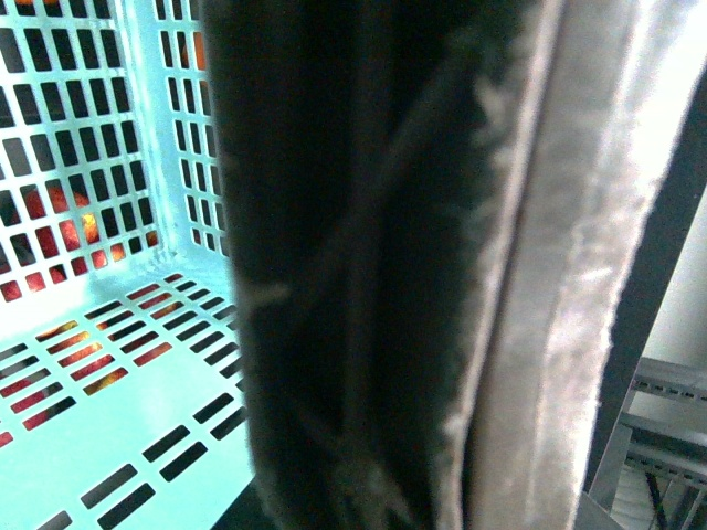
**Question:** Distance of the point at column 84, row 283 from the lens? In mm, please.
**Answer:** Its depth is about 301 mm.

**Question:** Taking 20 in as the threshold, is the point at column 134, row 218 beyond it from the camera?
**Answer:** no

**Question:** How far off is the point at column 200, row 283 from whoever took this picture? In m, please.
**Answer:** About 0.335 m from the camera.

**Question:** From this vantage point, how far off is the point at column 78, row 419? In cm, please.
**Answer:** Maybe 23.1 cm.

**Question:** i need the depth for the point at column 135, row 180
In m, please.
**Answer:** Close to 0.313 m.

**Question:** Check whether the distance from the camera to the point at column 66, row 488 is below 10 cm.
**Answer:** no

